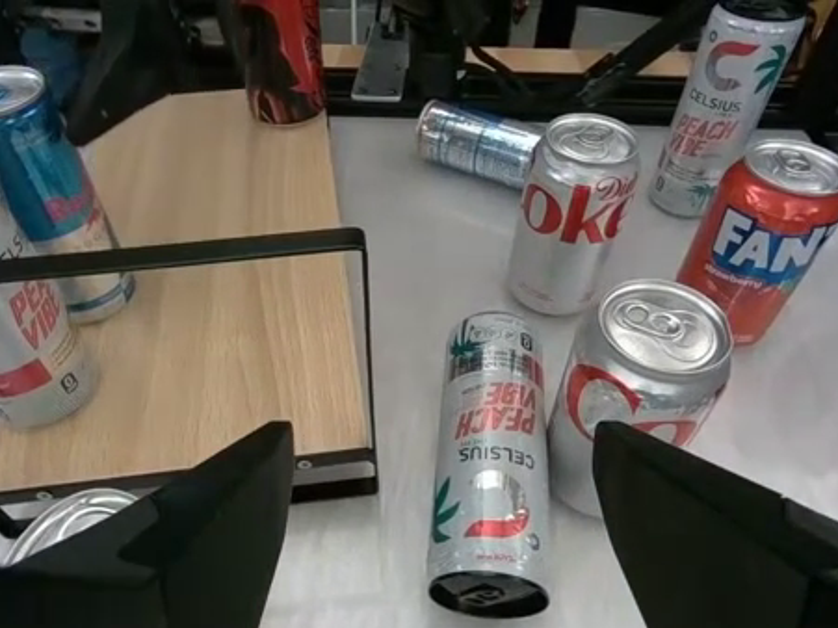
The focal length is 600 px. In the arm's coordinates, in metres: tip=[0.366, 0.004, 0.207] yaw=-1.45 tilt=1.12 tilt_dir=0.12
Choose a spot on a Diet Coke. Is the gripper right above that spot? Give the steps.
Diet Coke: pixel (575, 210)
Spot straight below the gripper: below the picture
Offset right in the picture: about 0.099 m
Offset up in the picture: about 0.233 m
Picture right, in the arm's axes = (cos(yaw), sin(yaw)) = (cos(-1.45), sin(-1.45)) = (0.121, -0.993)
Picture up, in the arm's axes = (-sin(yaw), cos(yaw)) = (0.993, 0.121)
Move = offset right * picture right + offset up * picture up = 0.099 * (0.121, -0.993) + 0.233 * (0.993, 0.121) = (0.243, -0.070) m
Goal = tip + move = (0.366, 0.004) + (0.243, -0.070) = (0.609, -0.066) m
Distance to move = sqrt(0.243^2 + (-0.070)^2) = 0.253 m
Lined up (within 0.02 m)? 0.253 >= 0.02, so no
